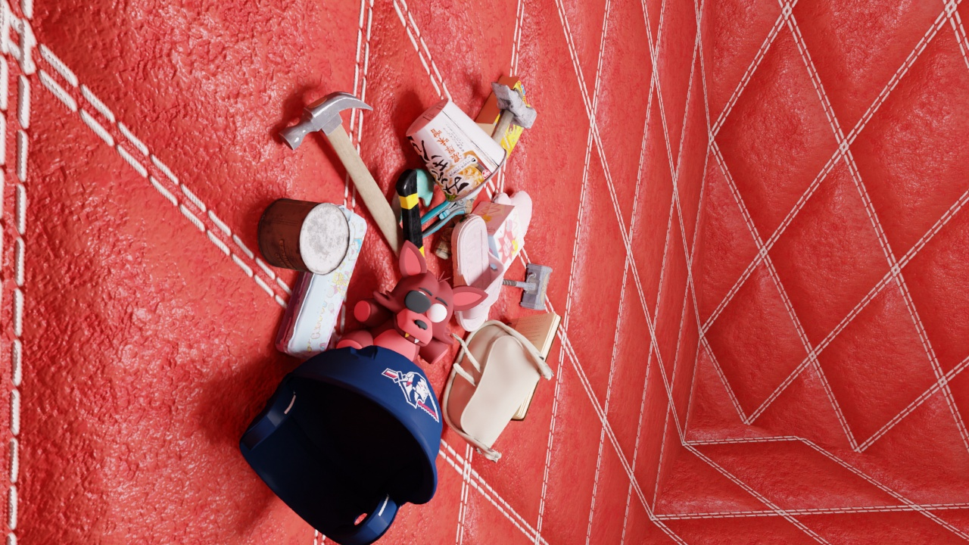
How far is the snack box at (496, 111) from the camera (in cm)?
129.8
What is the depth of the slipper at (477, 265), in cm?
123.3
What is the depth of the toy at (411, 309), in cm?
102.7
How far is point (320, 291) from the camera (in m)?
0.928
